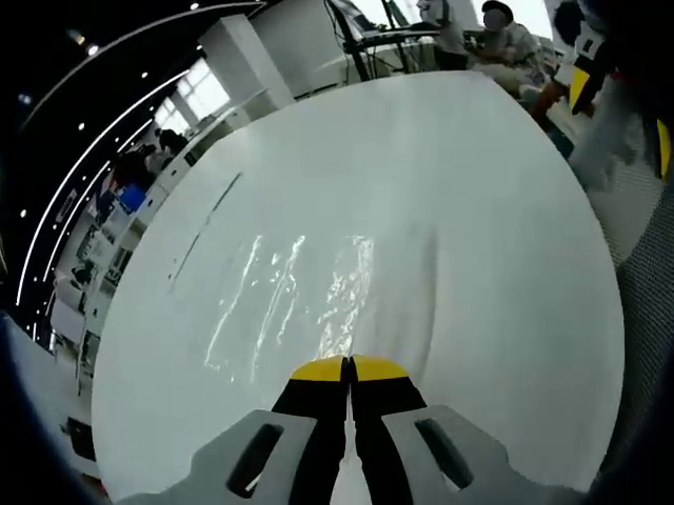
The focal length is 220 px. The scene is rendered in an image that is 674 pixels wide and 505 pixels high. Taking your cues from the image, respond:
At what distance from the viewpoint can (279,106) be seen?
353.9cm

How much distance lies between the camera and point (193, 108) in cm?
368.6

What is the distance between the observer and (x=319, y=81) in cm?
367.0

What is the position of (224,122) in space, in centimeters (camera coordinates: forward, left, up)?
(236.9, 162.8, 179.6)

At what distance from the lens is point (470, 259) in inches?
6.11

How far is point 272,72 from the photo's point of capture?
3.148 m

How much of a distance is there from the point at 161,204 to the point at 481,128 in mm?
2409

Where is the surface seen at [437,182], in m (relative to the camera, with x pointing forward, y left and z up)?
(0.212, -0.099, 0.074)

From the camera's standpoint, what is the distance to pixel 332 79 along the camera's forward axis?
11.795ft

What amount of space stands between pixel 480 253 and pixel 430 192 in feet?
0.278

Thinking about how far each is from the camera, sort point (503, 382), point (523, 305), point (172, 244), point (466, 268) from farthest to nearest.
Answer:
point (172, 244) → point (466, 268) → point (523, 305) → point (503, 382)

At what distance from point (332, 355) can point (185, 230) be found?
43.4cm

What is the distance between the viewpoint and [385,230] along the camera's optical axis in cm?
20.1

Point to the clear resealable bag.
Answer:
[306, 299]

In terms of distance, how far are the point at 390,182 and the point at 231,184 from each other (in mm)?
353

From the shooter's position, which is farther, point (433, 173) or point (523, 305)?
point (433, 173)

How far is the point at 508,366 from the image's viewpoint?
102 mm

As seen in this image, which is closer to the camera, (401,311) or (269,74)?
(401,311)

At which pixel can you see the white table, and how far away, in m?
(453, 189), 0.198 m
